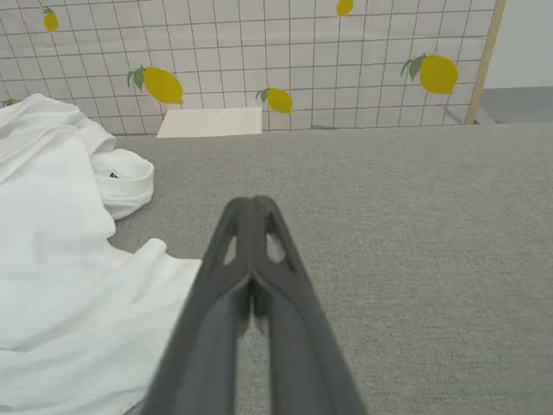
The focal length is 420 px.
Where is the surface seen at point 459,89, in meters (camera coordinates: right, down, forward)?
(0.392, -0.258, 0.938)

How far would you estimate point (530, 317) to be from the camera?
26.0 cm

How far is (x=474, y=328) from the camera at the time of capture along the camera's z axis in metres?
0.254

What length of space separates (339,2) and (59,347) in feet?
2.611

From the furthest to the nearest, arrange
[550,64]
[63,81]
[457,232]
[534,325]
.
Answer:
1. [550,64]
2. [63,81]
3. [457,232]
4. [534,325]

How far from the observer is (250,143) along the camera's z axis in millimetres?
432

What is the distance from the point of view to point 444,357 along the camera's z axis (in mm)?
242

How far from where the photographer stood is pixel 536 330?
253mm

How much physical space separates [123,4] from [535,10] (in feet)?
3.110

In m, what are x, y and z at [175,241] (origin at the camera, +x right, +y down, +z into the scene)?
(-0.077, 0.025, 0.314)

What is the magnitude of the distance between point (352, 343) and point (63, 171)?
0.225 m

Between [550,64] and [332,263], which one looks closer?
[332,263]

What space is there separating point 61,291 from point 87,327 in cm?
2.8

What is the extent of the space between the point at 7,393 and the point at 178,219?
0.165 meters

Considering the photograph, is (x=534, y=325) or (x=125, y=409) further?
(x=534, y=325)

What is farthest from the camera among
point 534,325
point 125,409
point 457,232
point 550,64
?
point 550,64

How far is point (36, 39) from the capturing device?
832 mm

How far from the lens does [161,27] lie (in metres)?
0.828

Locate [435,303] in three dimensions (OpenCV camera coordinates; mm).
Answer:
(94, 57, 268)

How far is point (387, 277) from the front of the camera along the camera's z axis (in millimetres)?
283

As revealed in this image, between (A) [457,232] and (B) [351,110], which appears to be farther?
(B) [351,110]

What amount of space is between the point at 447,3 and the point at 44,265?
2.805ft

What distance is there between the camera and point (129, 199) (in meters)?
0.316
